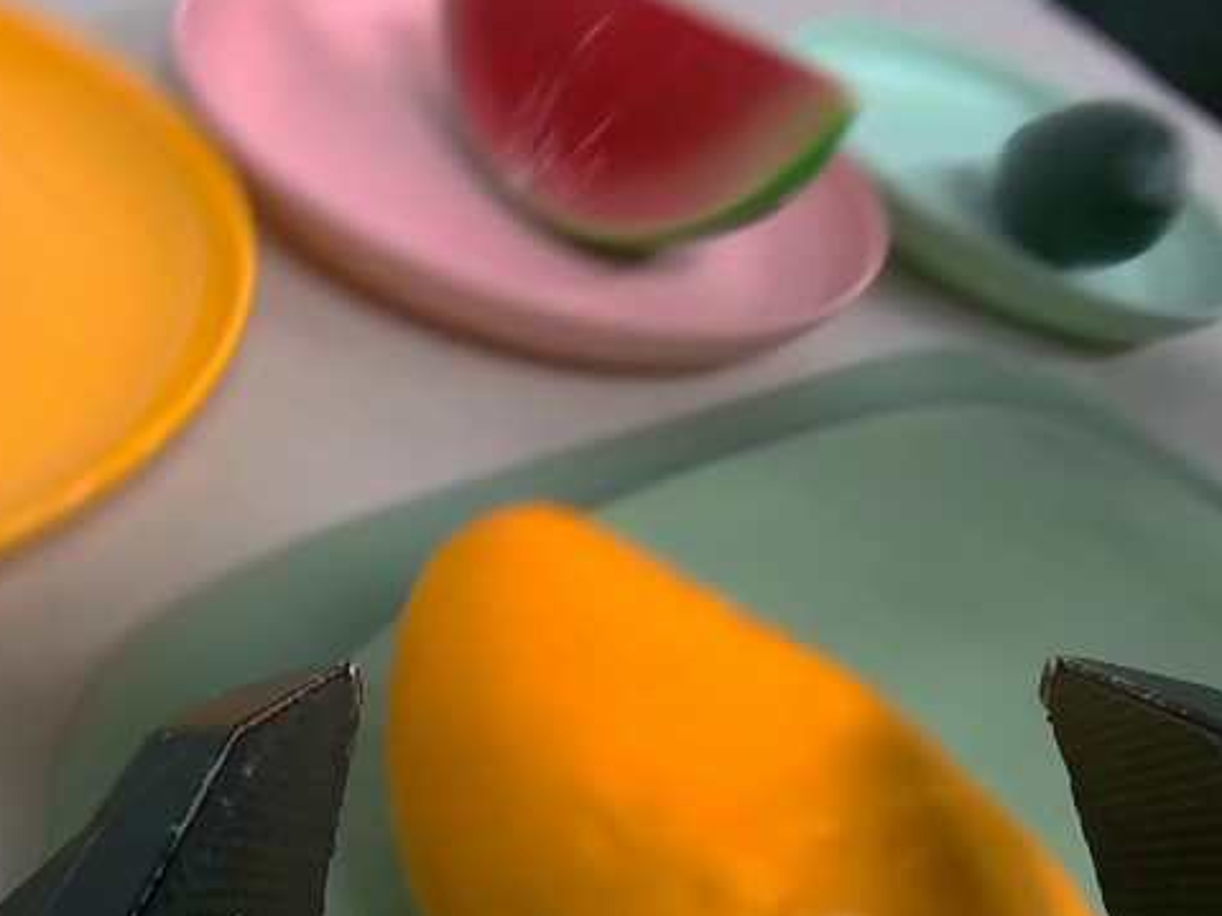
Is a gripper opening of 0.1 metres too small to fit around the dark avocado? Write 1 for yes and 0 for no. 0
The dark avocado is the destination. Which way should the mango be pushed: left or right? right
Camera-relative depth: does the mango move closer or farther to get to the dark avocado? farther
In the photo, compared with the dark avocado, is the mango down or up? down
